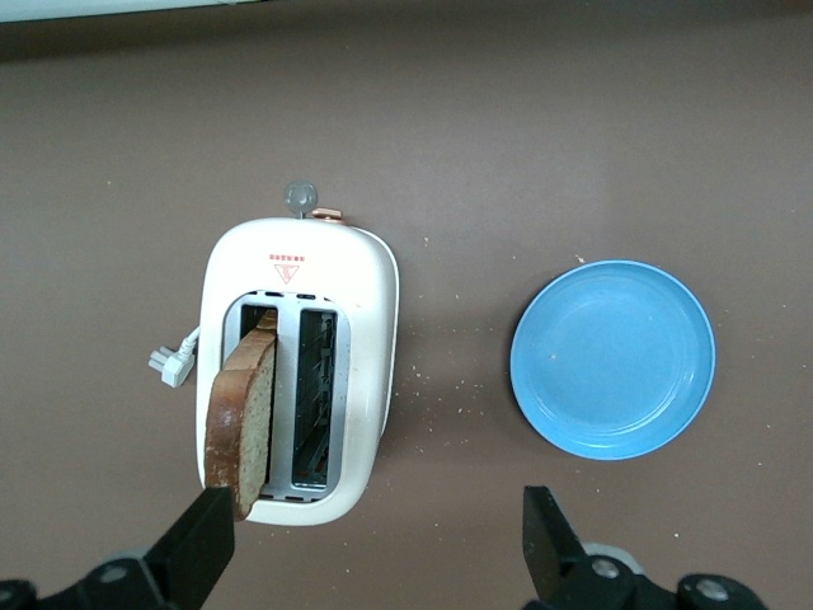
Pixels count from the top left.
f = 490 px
1. Camera view: the white toaster located at (323, 272) left or right of the gripper?
Hmm, left.
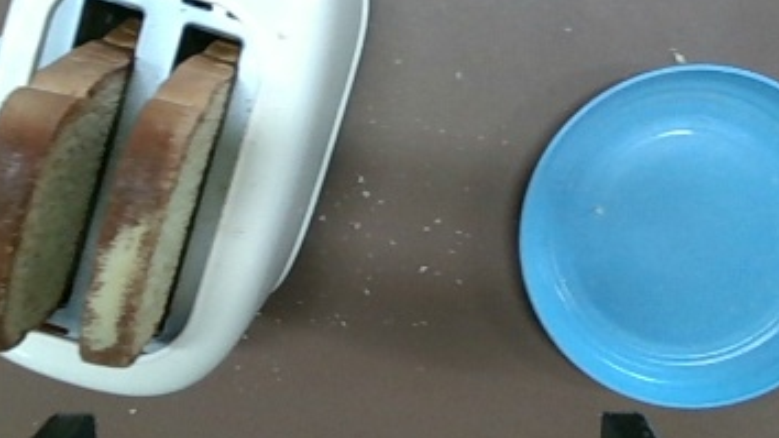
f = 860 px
2. Camera view: the bread slice located at (157, 185) left or right of the gripper?
Hmm, left.
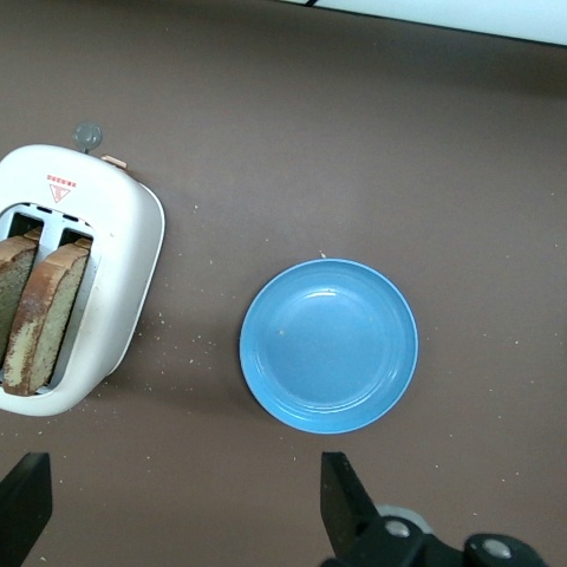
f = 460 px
3. Camera view: the bread slice located at (45, 306) left or right of the gripper?
Hmm, left.
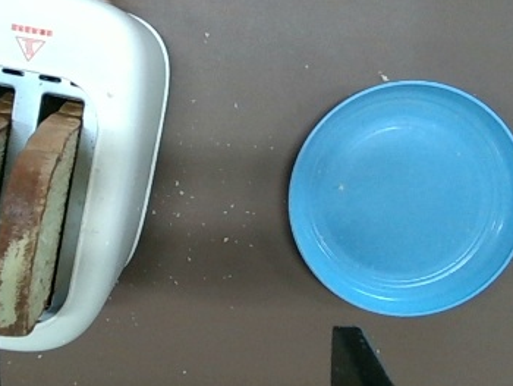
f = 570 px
4. Camera view: the blue plate located at (411, 184) left or right of the gripper?
Hmm, right.
